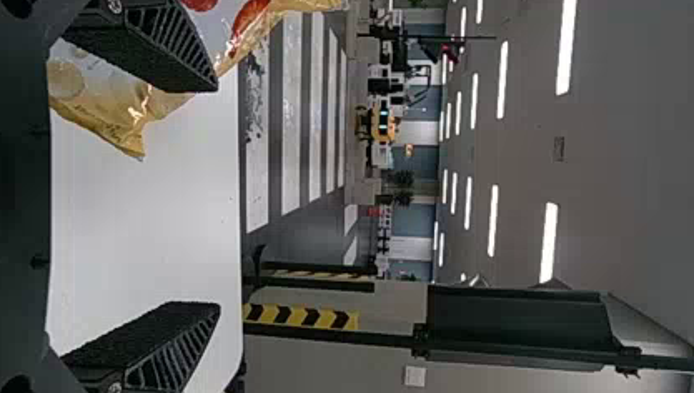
**Question:** If I'm looking through this camera, how far away is the spot at pixel column 581, row 24? Tell me briefly.
**Answer:** Depth: 11.2 ft.

**Question:** Are the camera and the spot at pixel column 641, row 285 separated by more than 6.3 ft?
**Answer:** yes

**Question:** Tell me whether the spot at pixel column 258, row 142 is closer to the camera than the spot at pixel column 583, row 67.
**Answer:** yes

**Question:** Give me the depth of the spot at pixel column 328, row 94. Tell me briefly.
**Answer:** About 16.0 ft.

